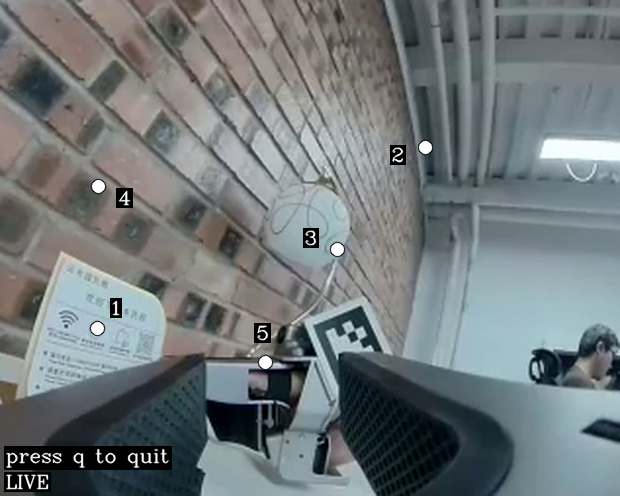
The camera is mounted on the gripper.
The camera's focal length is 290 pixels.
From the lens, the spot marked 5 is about 23 cm away.
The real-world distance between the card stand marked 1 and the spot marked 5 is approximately 13 cm.
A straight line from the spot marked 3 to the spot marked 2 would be 253 cm long.
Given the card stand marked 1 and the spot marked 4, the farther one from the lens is the spot marked 4.
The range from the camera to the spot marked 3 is 44 cm.
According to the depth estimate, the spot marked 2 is 256 cm from the camera.
